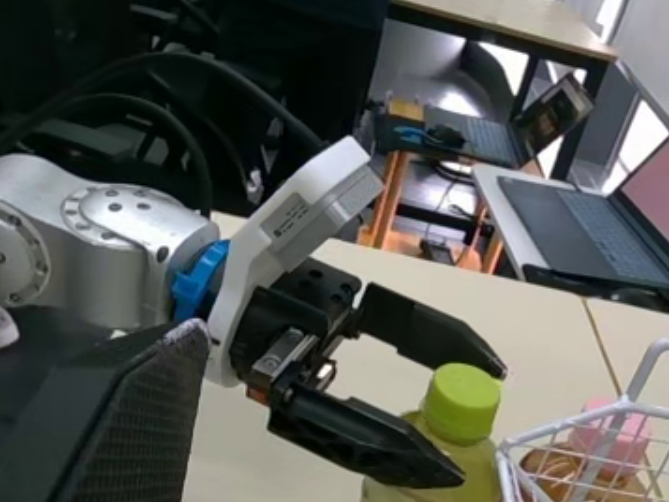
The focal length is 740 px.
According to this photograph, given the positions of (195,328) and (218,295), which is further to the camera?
(218,295)

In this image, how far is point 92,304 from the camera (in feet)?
1.06

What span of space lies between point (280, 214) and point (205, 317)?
61 mm

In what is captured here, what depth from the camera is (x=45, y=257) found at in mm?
320

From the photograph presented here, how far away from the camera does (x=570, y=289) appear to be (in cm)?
98.4

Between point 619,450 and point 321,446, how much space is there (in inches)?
4.79

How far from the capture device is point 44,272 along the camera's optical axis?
32.4 centimetres

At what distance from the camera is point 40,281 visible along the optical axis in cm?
32.6

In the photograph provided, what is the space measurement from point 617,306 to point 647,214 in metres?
0.47

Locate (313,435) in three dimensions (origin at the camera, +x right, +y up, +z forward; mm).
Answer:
(-8, -73, 287)

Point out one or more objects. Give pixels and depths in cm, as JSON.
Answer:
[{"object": "laptop", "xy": [653, 205], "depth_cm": 116.8}]

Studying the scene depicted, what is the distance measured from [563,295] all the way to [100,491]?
739mm

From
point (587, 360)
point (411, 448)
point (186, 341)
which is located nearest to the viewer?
point (186, 341)

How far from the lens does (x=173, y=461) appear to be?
8.9cm

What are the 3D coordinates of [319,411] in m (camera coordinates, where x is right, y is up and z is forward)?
(-0.006, -0.062, 0.283)

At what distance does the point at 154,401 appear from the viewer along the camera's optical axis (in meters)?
0.08

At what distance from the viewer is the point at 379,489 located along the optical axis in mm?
312

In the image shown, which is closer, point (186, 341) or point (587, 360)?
point (186, 341)
